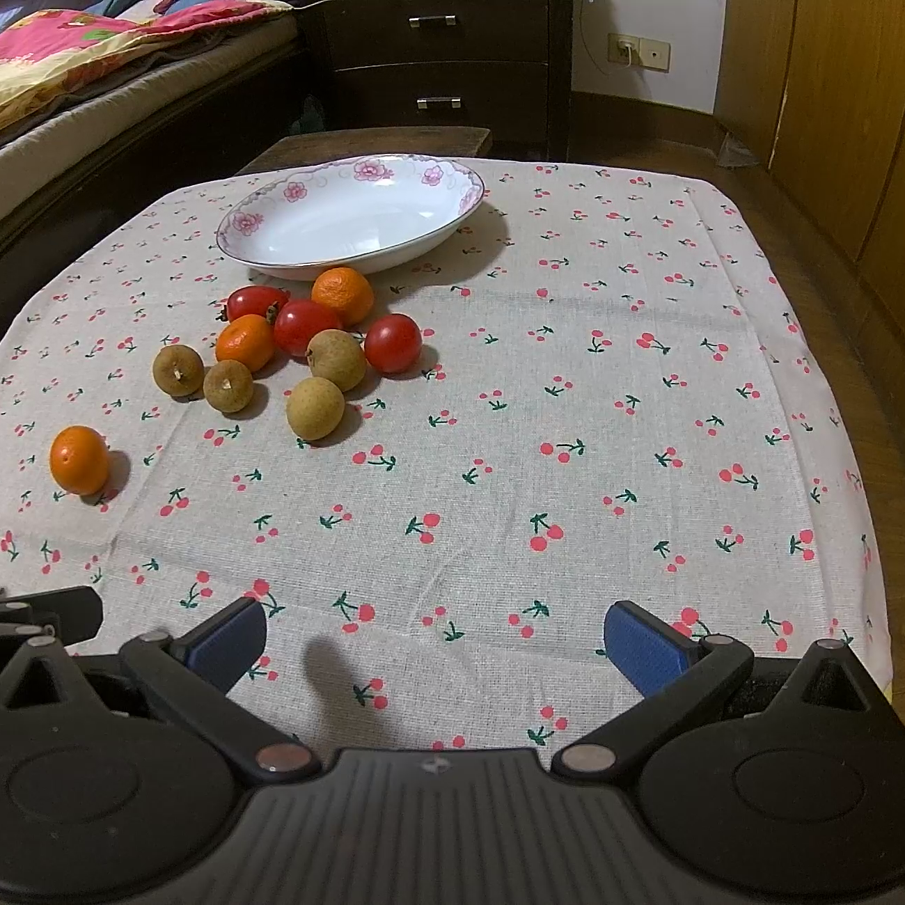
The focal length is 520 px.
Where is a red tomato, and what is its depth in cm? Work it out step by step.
Location: (393, 344)
Endpoints: (372, 364), (414, 322)
Size in the image = √((414 - 372)² + (364 - 322)²) = 59 px
Actual size ≈ 2.9 cm
Distance from the camera = focal length × actual size / size in the image = 520 × 2.9 / 59 = 25.6 cm
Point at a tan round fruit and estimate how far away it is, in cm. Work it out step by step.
Location: (316, 404)
Endpoints: (292, 430), (336, 386)
Size in the image = √((336 - 292)² + (430 - 386)²) = 62 px
Actual size ≈ 2.8 cm
Distance from the camera = focal length × actual size / size in the image = 520 × 2.8 / 62 = 23.5 cm
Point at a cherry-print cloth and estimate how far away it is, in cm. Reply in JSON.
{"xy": [613, 419], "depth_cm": 22.5}
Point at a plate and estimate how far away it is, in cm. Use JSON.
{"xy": [370, 215], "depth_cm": 35.0}
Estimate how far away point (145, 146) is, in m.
0.479
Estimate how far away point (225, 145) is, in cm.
65.1
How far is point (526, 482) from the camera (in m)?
0.210
